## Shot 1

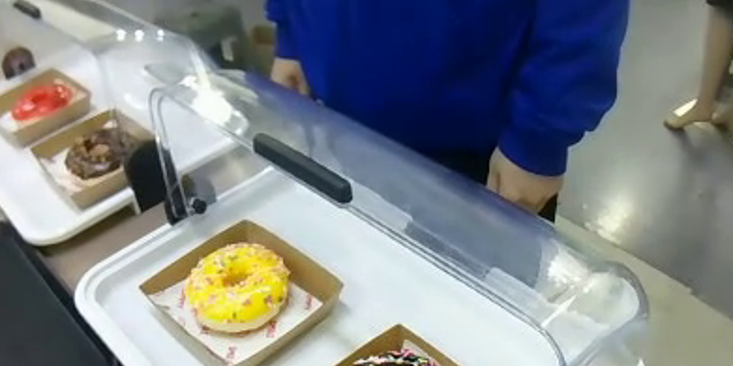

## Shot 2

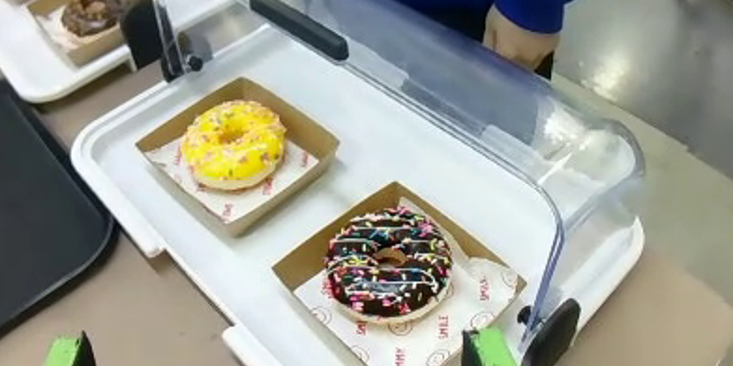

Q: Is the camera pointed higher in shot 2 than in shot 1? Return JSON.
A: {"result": "no"}
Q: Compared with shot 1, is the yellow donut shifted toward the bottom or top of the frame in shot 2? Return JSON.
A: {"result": "top"}
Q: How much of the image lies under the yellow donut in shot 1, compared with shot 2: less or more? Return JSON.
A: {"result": "less"}
